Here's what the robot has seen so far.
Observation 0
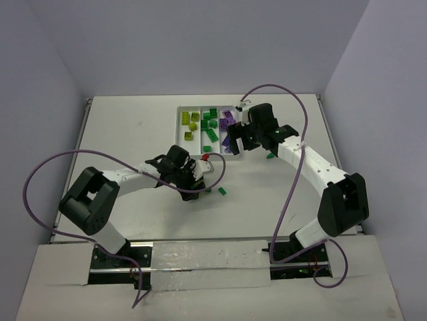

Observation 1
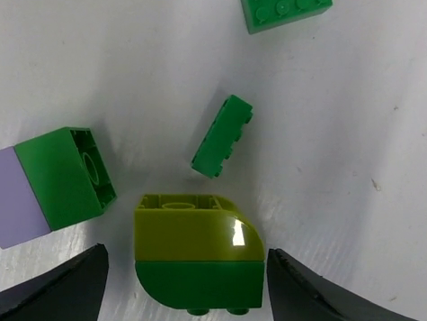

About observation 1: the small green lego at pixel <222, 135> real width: 0.011 m.
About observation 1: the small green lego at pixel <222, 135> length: 0.032 m.
